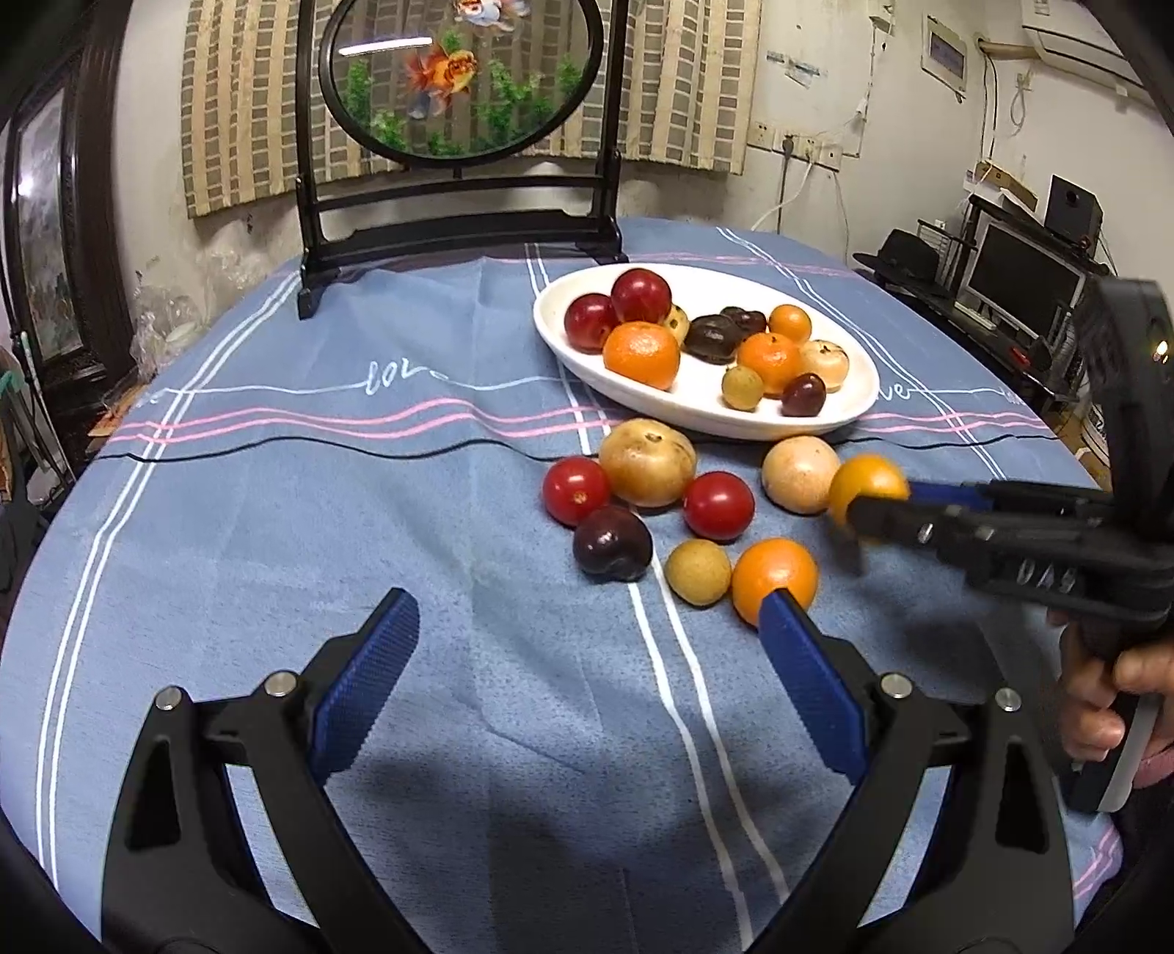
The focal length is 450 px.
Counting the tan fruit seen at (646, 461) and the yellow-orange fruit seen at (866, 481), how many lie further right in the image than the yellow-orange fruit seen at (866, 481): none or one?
none

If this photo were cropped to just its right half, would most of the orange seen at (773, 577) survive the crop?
yes

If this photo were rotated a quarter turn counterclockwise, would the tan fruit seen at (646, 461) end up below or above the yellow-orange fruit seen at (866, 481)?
below

